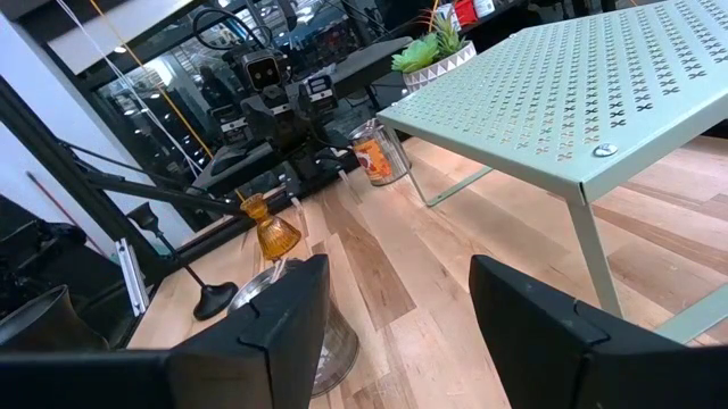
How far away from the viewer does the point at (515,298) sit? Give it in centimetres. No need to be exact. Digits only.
8
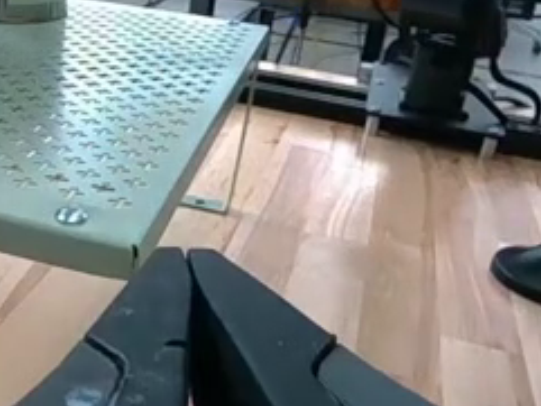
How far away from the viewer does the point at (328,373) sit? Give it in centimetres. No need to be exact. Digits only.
7
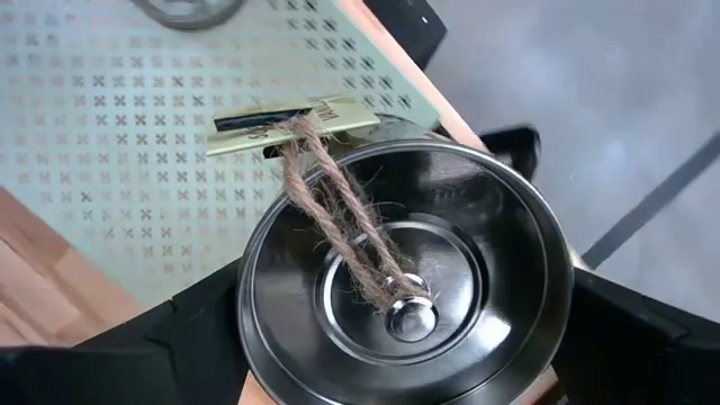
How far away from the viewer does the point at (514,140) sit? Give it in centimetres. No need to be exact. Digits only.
37
